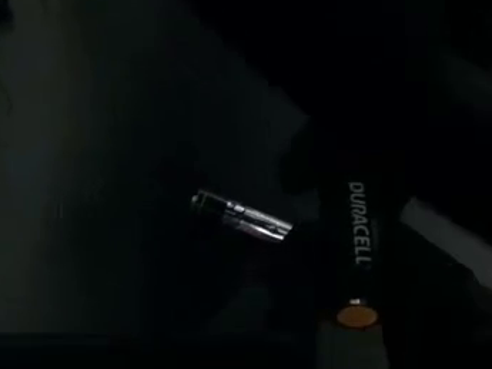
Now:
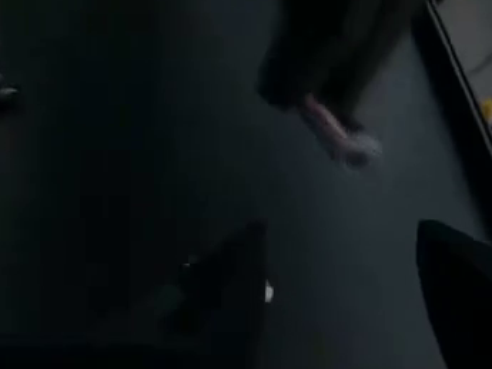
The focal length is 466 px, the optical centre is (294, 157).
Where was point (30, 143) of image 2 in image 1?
[20, 53]
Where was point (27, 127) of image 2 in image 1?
[18, 37]
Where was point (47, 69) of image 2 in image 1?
out of view
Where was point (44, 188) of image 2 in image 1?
[32, 103]
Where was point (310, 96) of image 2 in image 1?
moved
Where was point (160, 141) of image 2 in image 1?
[175, 56]
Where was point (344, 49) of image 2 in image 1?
moved
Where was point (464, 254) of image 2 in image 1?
on the gripper
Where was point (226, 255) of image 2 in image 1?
on the gripper
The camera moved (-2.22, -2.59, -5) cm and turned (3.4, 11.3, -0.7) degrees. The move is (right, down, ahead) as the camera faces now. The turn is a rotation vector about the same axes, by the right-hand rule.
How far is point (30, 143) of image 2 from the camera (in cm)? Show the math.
Same point in image 1: (20, 53)
Lens distortion: small
Corrected for the turn = (20, 53) rotated by (-3.4, -11.3, 0.7) degrees = (-116, 64)
Disparity in x = -116 - 30 = -146 px
Pixels from centre = -116 - 294 = -410 px
Depth = (focal length * move right - pixels from centre * move ahead) / disparity = (466 * (-2.22) - (-410) * (-5)) / (-146) = (-1034.52 - 2050) / (-146) = -3084.52 / (-146) = 21.1 cm
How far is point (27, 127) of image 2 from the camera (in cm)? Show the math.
Same point in image 1: (18, 37)
Lens distortion: small
Corrected for the turn = (18, 37) rotated by (-3.4, -11.3, 0.7) degrees = (-117, 46)
Disparity in x = -117 - 27 = -144 px
Pixels from centre = -117 - 294 = -411 px
Depth = (focal length * move right - pixels from centre * move ahead) / disparity = (466 * (-2.22) - (-411) * (-5)) / (-144) = (-1034.52 - 2055) / (-144) = -3089.52 / (-144) = 21.5 cm
